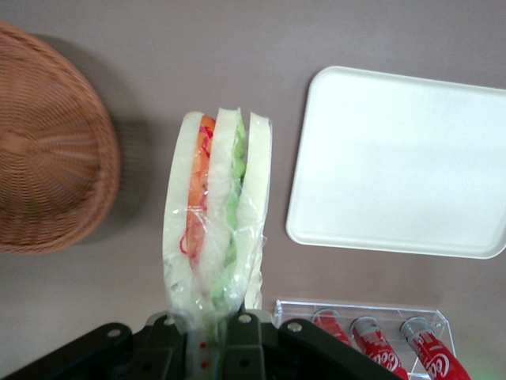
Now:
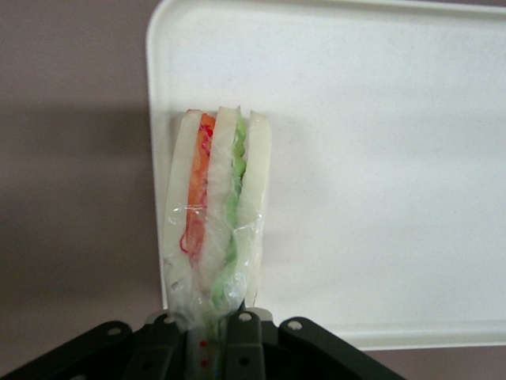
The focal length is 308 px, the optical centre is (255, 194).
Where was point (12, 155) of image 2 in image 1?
hidden
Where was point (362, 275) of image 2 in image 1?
[389, 210]
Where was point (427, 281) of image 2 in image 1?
[423, 217]
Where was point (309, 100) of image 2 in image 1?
[374, 117]
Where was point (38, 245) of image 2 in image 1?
hidden
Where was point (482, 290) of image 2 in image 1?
[452, 225]
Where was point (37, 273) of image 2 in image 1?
hidden
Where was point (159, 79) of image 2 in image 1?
[308, 102]
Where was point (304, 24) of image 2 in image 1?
[377, 82]
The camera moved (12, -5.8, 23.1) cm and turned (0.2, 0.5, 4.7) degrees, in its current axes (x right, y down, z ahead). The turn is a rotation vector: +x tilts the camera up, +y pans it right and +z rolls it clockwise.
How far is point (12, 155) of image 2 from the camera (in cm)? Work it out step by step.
In image 1: hidden, so can't triangulate
Estimated depth: about 20.4 cm
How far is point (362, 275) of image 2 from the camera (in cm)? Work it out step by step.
In image 1: (389, 210)
Lens distortion: small
With the camera's turn undone = (389, 210) rotated by (-0.2, -0.5, -4.7) degrees = (387, 200)
Shift in y = 200 - 275 = -75 px
Pixels from centre = 200 - 194 = 6 px
Depth = (focal length * move down - pixels from centre * move ahead) / shift = (308 * (-5.8) - 6 * 23.1) / (-75) = (-1786.4 - 138.6) / (-75) = -1925 / (-75) = 25.7 cm
